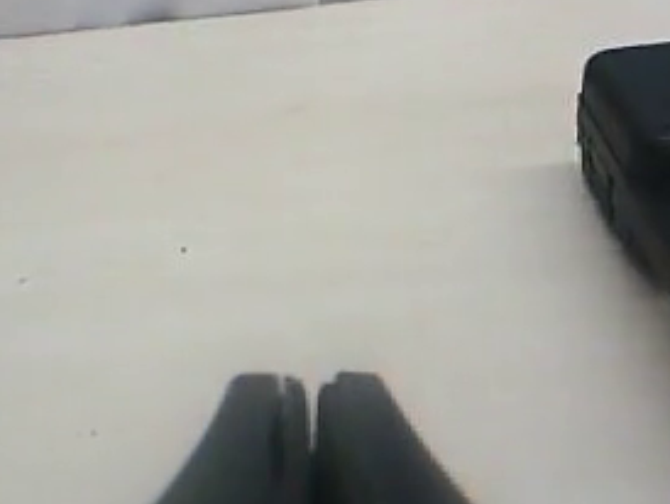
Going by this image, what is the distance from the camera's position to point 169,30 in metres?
0.67

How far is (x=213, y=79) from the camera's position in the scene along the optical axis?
61.2 centimetres

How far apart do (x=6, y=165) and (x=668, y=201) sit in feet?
0.98

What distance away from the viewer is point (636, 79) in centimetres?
46.4

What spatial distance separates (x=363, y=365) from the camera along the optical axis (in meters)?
0.42

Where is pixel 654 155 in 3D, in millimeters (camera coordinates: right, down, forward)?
(113, -34, 427)

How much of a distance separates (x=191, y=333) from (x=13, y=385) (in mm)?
65

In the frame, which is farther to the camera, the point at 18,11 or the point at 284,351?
the point at 18,11

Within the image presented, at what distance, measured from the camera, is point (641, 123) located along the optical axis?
1.429 ft

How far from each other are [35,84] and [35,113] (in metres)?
0.03

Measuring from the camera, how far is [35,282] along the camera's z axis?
1.557 ft

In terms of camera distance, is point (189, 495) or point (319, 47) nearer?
point (189, 495)

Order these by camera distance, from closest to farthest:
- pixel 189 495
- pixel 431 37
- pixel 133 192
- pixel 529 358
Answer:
pixel 189 495 → pixel 529 358 → pixel 133 192 → pixel 431 37

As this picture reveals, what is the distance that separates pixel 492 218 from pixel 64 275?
17.3 centimetres

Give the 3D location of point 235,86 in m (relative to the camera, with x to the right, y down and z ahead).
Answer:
(-0.050, -0.084, 0.605)

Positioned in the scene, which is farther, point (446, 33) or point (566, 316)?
point (446, 33)

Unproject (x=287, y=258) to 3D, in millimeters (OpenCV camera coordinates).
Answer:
(-19, 2, 478)

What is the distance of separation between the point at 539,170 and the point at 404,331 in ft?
0.40

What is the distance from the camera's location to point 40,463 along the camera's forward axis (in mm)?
391

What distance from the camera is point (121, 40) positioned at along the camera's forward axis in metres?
0.66

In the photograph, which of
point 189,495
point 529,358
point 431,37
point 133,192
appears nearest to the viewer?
point 189,495

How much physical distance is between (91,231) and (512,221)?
0.17m

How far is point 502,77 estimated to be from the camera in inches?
23.30
